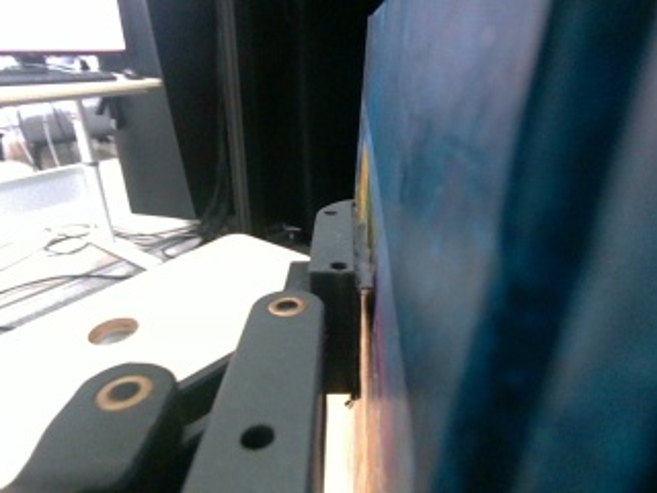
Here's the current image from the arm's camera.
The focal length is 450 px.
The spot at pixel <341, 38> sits 144 cm from the camera.
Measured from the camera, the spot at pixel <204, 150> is 175 cm away.
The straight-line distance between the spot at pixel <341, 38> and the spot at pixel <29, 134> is 163 cm.
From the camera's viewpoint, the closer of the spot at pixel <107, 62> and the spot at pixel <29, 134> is the spot at pixel <107, 62>.
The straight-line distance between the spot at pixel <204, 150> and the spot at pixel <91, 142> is 52 cm.
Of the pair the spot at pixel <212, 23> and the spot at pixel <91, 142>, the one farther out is the spot at pixel <91, 142>.
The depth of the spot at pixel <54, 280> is 181 cm.
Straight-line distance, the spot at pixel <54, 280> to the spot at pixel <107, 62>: 87 cm.
